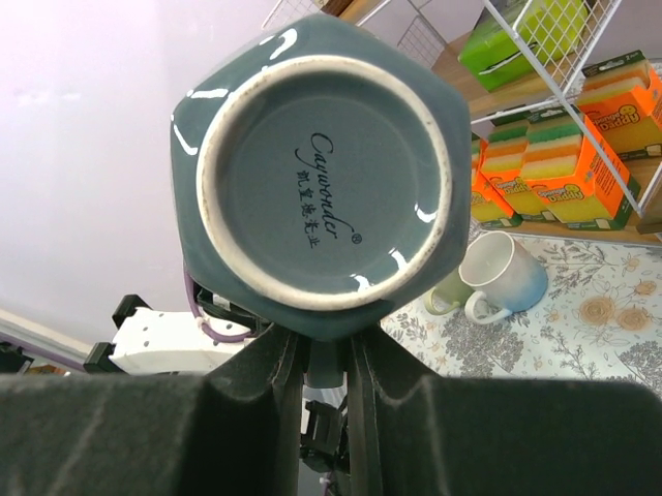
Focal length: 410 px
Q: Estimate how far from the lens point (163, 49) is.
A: 65.7 centimetres.
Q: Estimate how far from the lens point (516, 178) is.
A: 54.4 centimetres.
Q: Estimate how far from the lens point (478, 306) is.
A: 62.5 centimetres.
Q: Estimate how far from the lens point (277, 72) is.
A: 6.9 centimetres.
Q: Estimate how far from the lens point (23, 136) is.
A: 65.9 centimetres.
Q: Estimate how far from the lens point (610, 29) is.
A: 62.0 centimetres.
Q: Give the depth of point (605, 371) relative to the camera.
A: 43.9 centimetres.
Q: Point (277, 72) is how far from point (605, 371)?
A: 50.8 centimetres.
